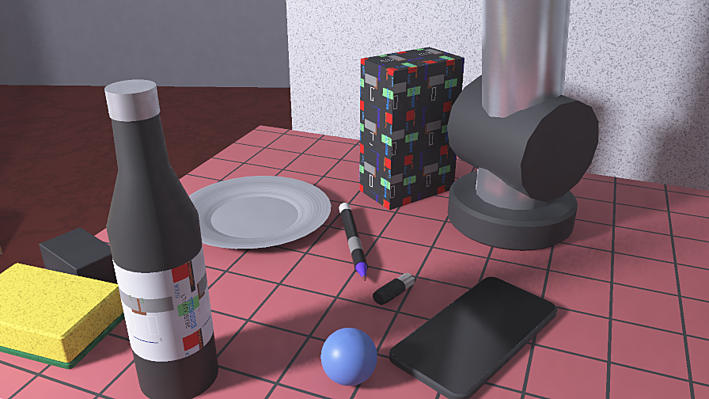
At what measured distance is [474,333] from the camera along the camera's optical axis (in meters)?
0.513

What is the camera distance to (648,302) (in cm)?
56.5

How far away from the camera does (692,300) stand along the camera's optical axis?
56.8 centimetres

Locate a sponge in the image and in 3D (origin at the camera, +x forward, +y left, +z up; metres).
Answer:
(54,314), at (0.495, 0.240, -0.092)

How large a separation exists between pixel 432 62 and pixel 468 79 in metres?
0.298

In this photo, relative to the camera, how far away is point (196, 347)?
44.5 cm

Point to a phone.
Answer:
(472, 337)

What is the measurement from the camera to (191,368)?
1.472ft

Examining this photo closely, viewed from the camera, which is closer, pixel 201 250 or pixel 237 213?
pixel 201 250

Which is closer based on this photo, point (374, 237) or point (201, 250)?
point (201, 250)

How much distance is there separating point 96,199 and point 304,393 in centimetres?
247.4

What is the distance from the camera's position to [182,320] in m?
0.428

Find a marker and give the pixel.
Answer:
(354,240)

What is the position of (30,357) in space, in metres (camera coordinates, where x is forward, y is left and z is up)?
(0.494, 0.259, -0.126)

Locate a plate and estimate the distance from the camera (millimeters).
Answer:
(259, 211), 712 millimeters

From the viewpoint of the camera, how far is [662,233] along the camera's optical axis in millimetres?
677

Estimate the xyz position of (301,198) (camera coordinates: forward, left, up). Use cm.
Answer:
(73.0, 6.3, 0.1)

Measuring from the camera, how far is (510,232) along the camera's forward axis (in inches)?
24.87

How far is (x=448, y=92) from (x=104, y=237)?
41.3 centimetres

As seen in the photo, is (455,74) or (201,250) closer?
(201,250)

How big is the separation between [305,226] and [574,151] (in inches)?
11.39
